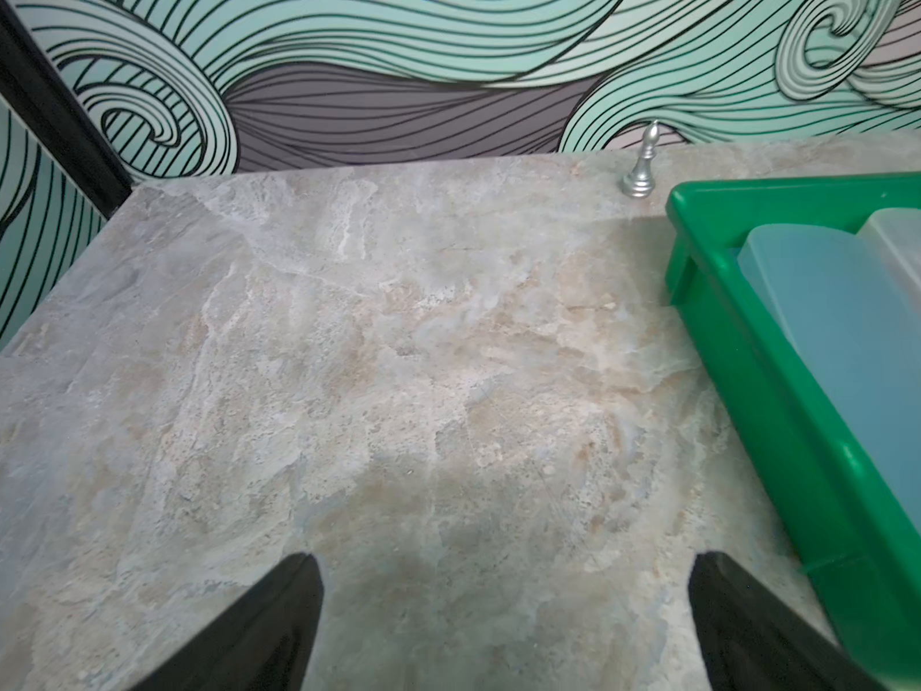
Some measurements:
gripper has to go left to reach the frosted blue case near (891, 383)?
No
How far should I advance the hand so its fingertips are level with the frosted blue case near (891, 383)? Measure in millimeters.
99
